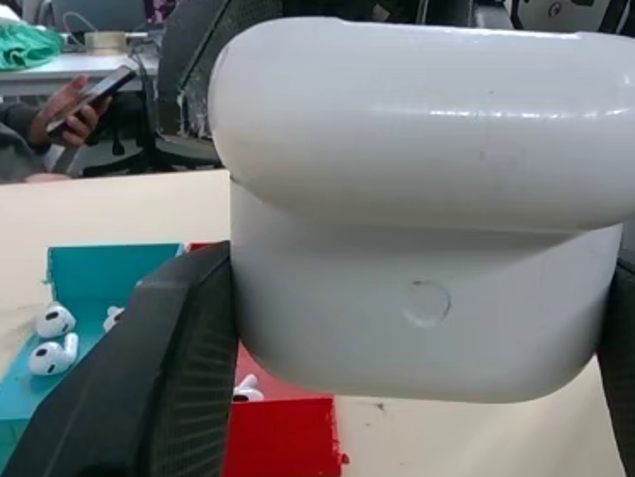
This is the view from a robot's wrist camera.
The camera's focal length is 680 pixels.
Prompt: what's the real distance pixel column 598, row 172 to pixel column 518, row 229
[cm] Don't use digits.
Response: One centimetre.

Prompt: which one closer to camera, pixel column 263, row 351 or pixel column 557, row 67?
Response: Pixel column 557, row 67.

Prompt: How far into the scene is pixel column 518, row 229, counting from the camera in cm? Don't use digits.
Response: Eight centimetres.

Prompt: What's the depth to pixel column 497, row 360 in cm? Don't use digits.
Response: Nine centimetres.

